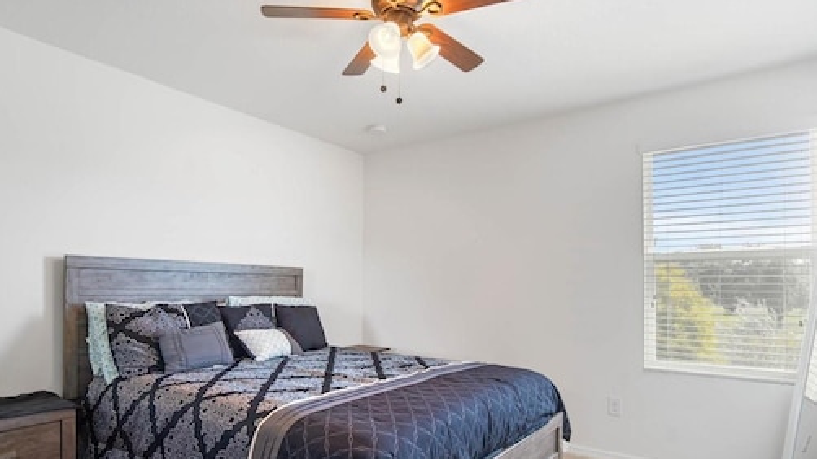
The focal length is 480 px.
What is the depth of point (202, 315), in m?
2.950
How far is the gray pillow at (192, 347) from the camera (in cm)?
262.1
